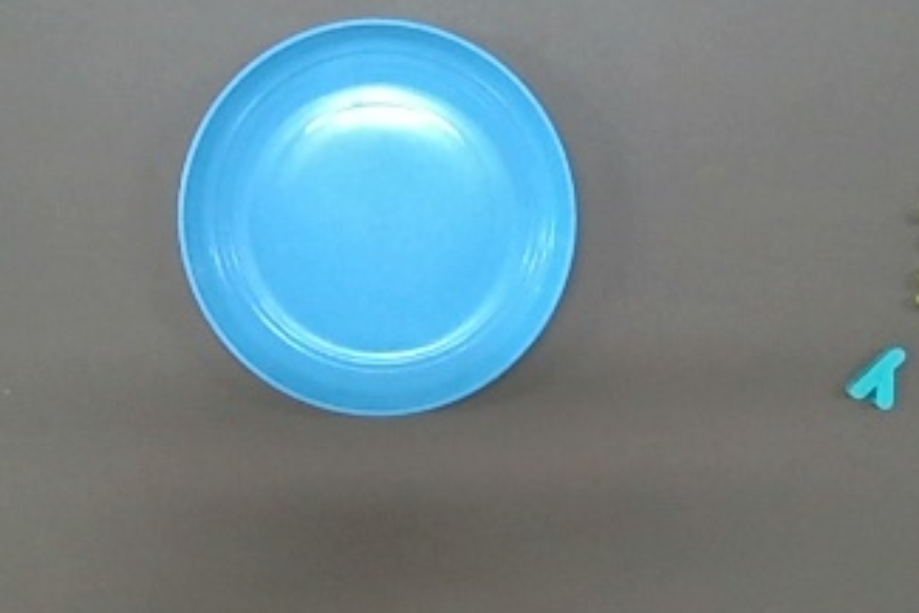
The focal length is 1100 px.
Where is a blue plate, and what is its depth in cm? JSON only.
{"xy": [377, 218], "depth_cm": 56.0}
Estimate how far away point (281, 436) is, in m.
0.580
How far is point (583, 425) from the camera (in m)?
0.576
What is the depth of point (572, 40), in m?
0.555
